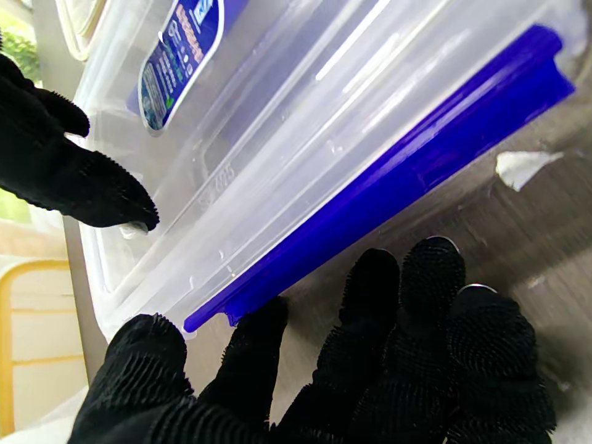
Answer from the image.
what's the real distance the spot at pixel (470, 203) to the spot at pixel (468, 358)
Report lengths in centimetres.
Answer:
Roughly 5.1 cm.
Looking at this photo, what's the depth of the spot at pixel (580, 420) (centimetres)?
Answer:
It's 8.8 cm away.
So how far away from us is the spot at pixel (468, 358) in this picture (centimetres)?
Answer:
8.2 cm.
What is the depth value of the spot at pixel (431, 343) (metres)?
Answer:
About 0.098 m.
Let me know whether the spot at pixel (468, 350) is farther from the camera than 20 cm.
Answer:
No.
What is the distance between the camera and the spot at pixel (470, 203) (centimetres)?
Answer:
Roughly 11.0 cm.
